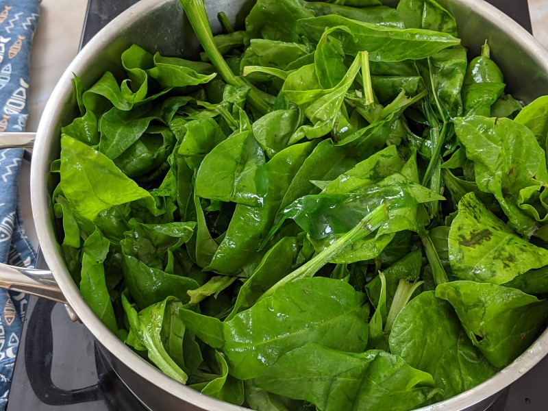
From where the picture was taken, the leafy green at <379, 39> is about 45.4 centimetres away.
The segment joining the green stalk at <335, 247> and the leafy green at <379, 39> has a length of 13.1 centimetres.
Between the surface at <231, 350> and the surface at <70, 119>, the nearer to the camera turns out to be the surface at <231, 350>.
The green stalk at <335, 247> has a depth from the camera of 40.1 centimetres.
The camera sees the surface at <251, 293> at a depth of 41.1 centimetres.
The surface at <301, 337> has a depth from the camera of 38.5 centimetres.
The distance from the surface at <231, 350> to the surface at <301, 337> is 3.4 centimetres.
